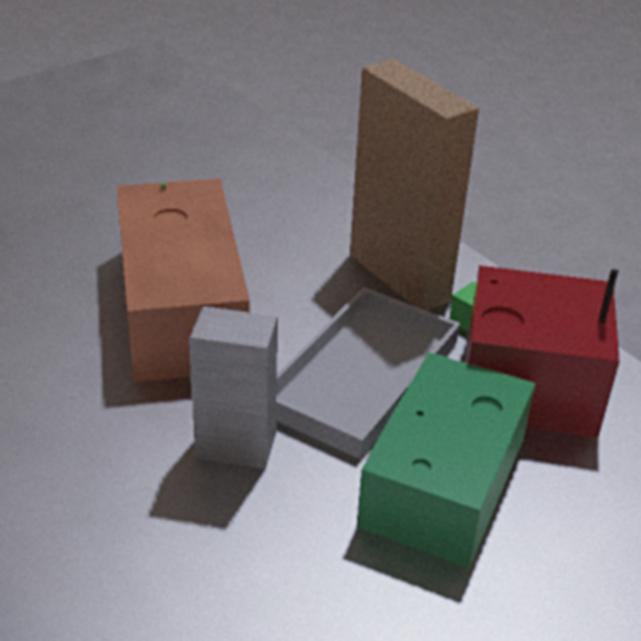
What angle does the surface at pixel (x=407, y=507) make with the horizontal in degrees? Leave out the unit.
90
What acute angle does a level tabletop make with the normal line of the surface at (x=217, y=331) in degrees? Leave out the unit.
90
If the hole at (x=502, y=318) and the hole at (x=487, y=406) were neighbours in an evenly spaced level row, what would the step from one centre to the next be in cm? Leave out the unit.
8
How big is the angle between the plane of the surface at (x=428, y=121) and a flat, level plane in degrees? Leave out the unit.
89
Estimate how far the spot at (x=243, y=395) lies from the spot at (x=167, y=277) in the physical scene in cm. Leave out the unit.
15
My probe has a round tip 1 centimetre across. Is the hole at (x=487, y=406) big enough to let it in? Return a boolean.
True
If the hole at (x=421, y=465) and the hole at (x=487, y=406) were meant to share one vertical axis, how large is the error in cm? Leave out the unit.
8
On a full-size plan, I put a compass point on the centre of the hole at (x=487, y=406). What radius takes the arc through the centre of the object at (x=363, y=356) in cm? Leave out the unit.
12
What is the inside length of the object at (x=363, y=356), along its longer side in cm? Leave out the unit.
15
